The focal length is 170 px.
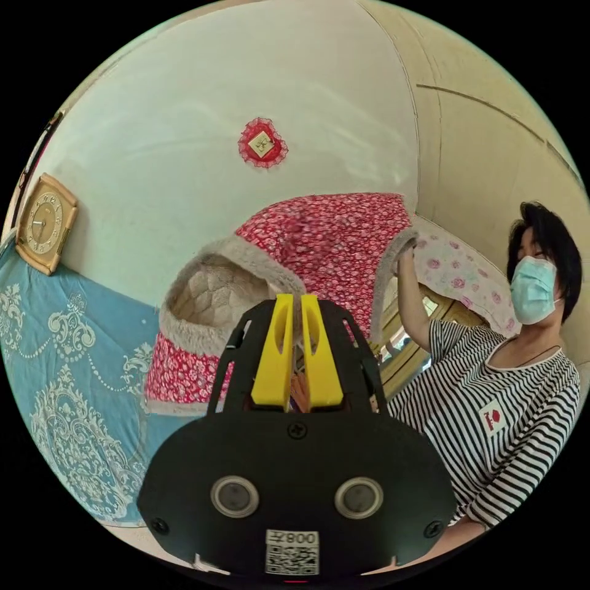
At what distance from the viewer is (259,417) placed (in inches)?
1.98

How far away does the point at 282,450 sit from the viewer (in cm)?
4.2

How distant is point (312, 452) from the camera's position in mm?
41

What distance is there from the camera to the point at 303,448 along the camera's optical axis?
0.138 feet

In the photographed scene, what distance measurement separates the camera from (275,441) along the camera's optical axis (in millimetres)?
44

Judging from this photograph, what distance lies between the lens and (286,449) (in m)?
0.042

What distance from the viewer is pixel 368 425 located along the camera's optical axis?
47mm

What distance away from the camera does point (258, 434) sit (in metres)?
0.046

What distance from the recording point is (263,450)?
4.1 cm

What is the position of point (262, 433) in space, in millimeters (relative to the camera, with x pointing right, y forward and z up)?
(-11, 46, -44)
